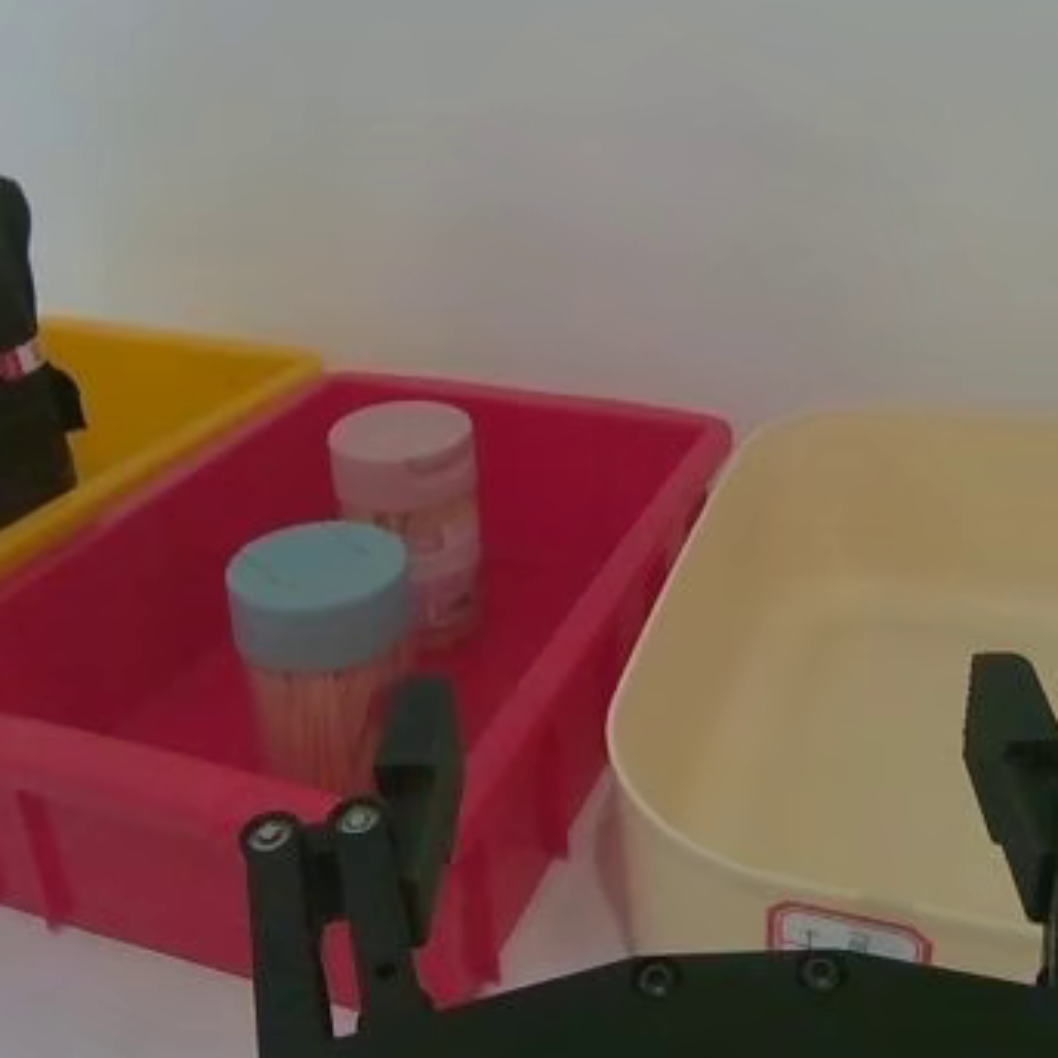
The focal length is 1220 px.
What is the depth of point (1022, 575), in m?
0.461
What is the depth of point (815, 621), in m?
0.456
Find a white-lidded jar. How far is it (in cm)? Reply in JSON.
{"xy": [402, 458], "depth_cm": 40.2}
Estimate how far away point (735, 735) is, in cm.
39.9
